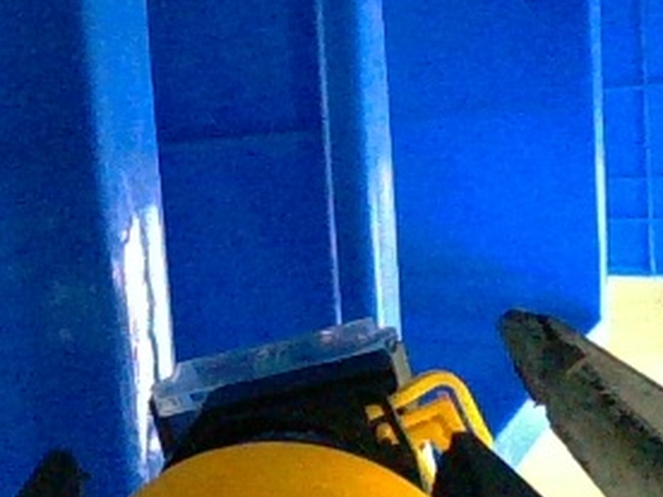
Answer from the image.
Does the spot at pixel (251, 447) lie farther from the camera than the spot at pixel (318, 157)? Nope
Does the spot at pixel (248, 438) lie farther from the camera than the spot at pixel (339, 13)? Nope
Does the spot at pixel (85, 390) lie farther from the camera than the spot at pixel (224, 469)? Yep
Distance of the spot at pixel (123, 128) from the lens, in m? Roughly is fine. 0.21
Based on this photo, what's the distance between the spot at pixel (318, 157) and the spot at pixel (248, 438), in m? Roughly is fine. 0.19
